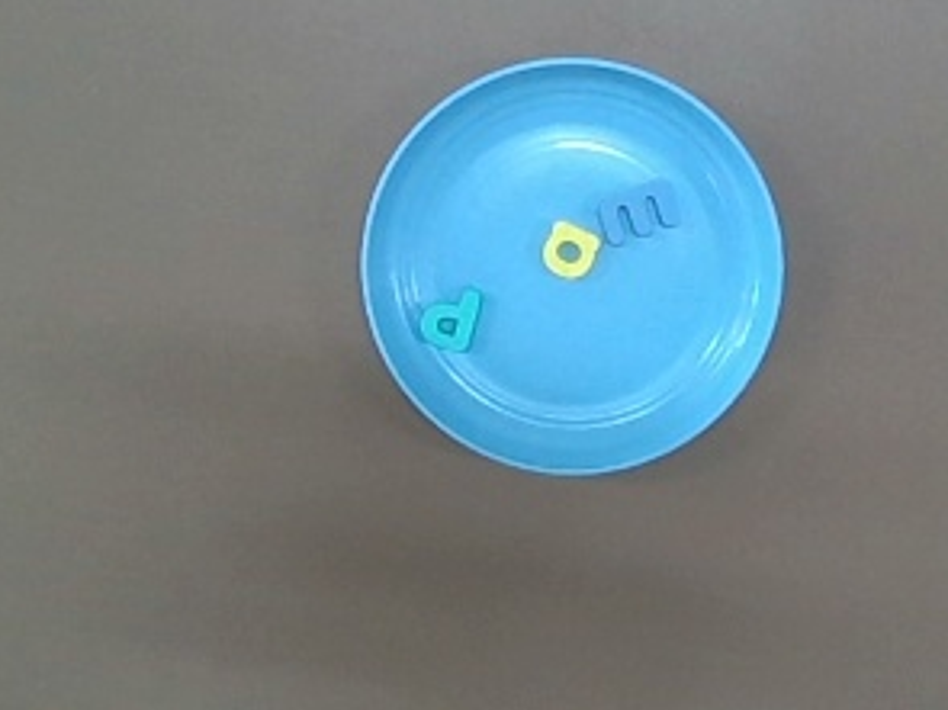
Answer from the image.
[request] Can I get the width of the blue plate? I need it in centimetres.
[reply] about 20cm
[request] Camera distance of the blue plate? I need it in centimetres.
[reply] about 61cm
